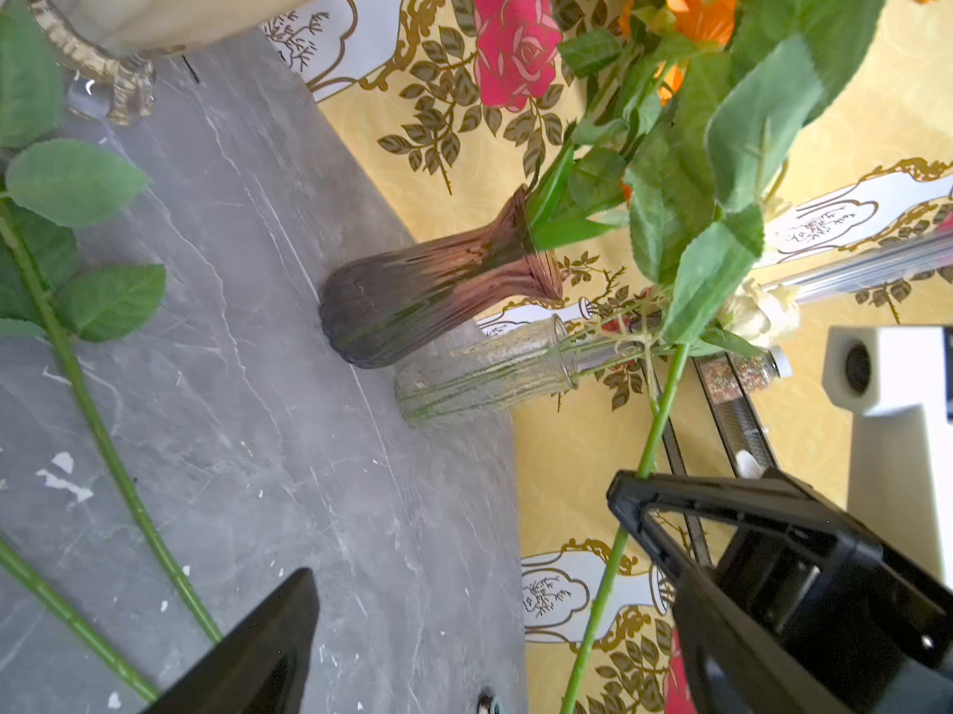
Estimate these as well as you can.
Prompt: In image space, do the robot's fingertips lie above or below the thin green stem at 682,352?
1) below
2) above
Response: 1)

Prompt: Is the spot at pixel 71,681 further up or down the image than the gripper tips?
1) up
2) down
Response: 2)

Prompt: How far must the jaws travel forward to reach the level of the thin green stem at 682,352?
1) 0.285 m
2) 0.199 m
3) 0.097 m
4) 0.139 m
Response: 3)

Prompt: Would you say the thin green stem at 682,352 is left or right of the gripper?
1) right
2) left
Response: 1)

